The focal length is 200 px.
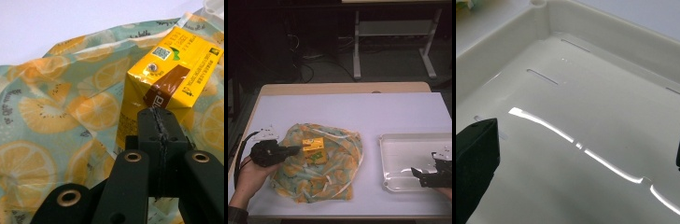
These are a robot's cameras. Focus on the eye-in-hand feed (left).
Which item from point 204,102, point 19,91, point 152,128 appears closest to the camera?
point 152,128

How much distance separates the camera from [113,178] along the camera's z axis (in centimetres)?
6.1

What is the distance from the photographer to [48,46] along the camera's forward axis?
0.276 m

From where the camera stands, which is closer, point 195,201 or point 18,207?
point 195,201

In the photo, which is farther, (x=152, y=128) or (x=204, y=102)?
(x=204, y=102)

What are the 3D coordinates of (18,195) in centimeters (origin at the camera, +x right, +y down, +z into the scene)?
(-5.4, 4.9, 12.5)

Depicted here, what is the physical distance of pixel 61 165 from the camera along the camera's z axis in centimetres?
13.2

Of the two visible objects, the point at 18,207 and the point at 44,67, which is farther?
the point at 44,67

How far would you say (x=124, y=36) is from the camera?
20.3 centimetres

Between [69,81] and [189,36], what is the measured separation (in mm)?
117

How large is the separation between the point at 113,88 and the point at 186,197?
0.180m

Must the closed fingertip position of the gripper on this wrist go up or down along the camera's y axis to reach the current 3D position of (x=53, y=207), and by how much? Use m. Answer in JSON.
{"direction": "down", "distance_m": 0.018}

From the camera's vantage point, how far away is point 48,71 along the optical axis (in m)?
0.172

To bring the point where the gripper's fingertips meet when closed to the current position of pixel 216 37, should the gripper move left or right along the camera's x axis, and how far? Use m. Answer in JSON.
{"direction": "right", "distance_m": 0.098}

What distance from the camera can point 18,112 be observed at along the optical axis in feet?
0.473

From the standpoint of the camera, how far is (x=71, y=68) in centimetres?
17.9

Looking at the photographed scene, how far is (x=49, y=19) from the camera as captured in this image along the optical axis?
0.307m

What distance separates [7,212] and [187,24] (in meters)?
0.227

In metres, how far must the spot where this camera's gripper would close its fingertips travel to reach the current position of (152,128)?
0.029

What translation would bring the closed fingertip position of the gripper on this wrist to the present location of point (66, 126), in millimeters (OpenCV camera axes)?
(-55, 3, 37)

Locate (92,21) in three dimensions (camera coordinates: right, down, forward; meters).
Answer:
(-0.028, -0.139, 0.314)

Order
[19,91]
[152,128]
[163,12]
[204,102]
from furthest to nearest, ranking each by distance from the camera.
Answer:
[163,12]
[204,102]
[19,91]
[152,128]

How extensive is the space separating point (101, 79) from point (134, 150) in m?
0.140

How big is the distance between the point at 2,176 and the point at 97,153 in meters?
0.073

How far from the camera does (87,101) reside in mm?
227

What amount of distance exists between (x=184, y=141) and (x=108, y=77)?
5.63 inches

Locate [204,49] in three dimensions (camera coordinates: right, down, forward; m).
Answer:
(0.060, -0.040, 0.125)
